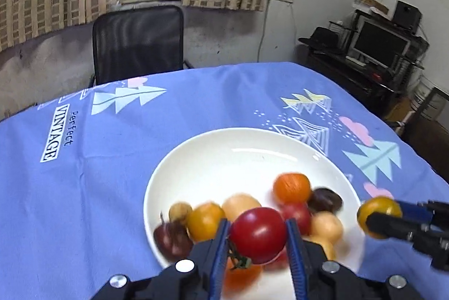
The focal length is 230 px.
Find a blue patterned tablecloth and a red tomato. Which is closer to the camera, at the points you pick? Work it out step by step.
Blue patterned tablecloth: pixel (73, 190), depth ≈ 22.3 cm
Red tomato: pixel (257, 234), depth ≈ 10.3 cm
Comparison: 10.3 < 22.3
Closer to the camera: red tomato
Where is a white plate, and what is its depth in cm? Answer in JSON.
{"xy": [198, 168], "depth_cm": 28.4}
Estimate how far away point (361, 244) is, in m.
0.223
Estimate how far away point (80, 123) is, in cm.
30.8
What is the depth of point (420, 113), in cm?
93.2
